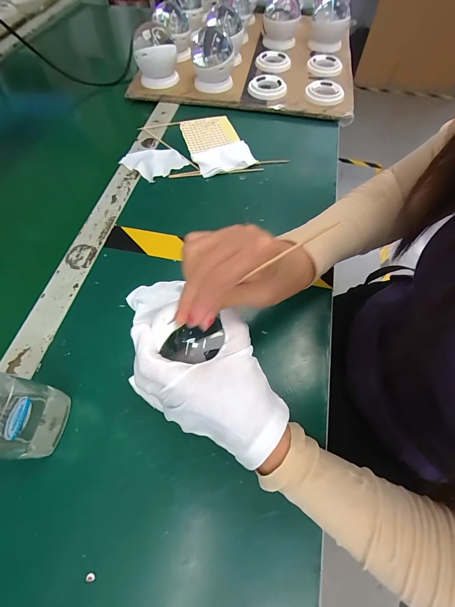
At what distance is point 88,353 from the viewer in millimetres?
302

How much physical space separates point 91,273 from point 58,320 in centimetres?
6.8

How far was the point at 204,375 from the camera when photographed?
0.715 feet

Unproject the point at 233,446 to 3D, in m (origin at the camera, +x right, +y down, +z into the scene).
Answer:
(0.005, 0.112, 0.224)

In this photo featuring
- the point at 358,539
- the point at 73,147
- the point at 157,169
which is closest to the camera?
the point at 358,539

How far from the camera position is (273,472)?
0.207 metres

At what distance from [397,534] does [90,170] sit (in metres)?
1.406

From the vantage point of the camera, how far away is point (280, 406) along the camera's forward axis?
0.745 feet

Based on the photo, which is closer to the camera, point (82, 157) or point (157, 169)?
point (157, 169)

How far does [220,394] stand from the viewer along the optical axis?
0.213 m

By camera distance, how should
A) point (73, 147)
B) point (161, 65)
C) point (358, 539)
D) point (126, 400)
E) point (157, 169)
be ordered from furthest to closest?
1. point (73, 147)
2. point (161, 65)
3. point (157, 169)
4. point (126, 400)
5. point (358, 539)

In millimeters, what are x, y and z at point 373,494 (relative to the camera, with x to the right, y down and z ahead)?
(108, 141, 211)

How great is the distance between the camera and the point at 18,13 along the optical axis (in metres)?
0.874

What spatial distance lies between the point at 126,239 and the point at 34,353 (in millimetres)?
173

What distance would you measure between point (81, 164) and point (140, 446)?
1.240m

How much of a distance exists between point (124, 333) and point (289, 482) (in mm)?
214

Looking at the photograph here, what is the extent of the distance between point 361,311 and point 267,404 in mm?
306

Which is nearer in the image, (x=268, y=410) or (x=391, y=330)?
(x=268, y=410)

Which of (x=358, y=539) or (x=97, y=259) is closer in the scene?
(x=358, y=539)

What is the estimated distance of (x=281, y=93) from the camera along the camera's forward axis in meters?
0.545

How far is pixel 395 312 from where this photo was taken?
385 mm

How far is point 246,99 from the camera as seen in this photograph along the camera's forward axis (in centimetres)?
52.8

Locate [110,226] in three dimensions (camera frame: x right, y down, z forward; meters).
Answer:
(-0.161, -0.105, 0.391)
